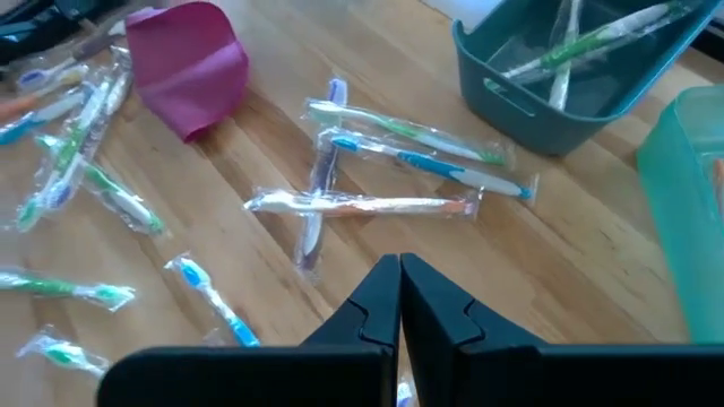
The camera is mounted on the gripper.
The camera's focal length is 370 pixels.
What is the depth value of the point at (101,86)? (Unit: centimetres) 40.6 cm
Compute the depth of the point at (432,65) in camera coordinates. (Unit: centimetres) 37.2 cm
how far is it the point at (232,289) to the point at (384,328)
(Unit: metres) 0.283 m
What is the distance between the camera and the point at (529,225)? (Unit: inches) 11.9 in
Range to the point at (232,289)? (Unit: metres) 0.313 m
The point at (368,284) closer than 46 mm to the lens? Nope
